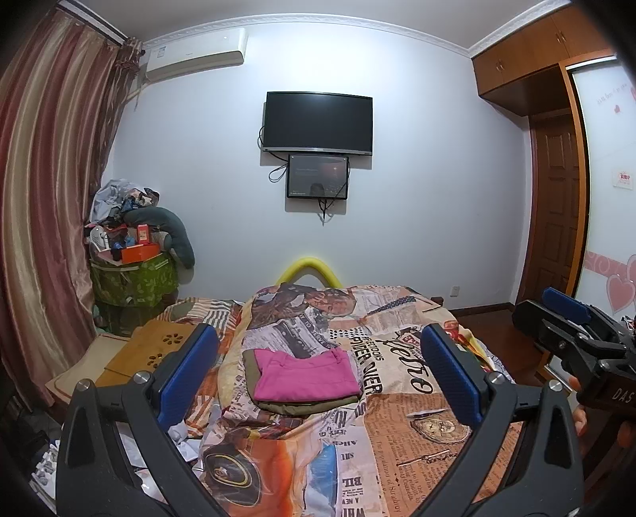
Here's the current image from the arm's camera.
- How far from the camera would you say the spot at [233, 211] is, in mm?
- around 1611 millimetres
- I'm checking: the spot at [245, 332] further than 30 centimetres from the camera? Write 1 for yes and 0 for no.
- 1
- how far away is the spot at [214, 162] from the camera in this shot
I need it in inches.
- around 59.7 inches
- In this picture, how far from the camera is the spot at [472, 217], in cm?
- around 176.6 centimetres
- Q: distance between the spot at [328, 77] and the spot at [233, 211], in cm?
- around 120.0 centimetres
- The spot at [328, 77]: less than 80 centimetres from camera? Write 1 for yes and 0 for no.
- 0
